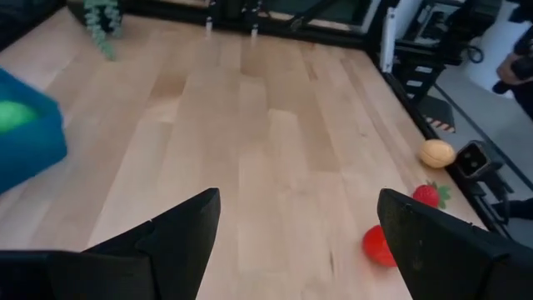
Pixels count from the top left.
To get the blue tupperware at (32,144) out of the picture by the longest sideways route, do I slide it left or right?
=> right
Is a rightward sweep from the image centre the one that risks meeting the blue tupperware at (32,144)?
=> no
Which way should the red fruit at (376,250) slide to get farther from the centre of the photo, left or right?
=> right
